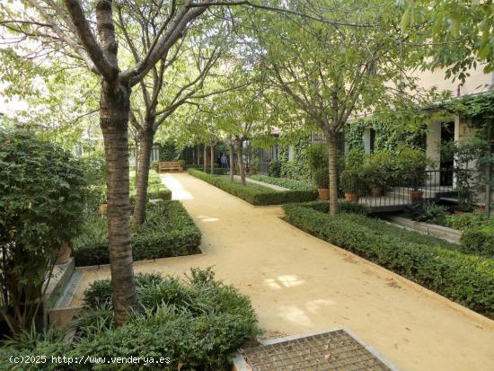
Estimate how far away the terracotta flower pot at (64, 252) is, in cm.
498.8
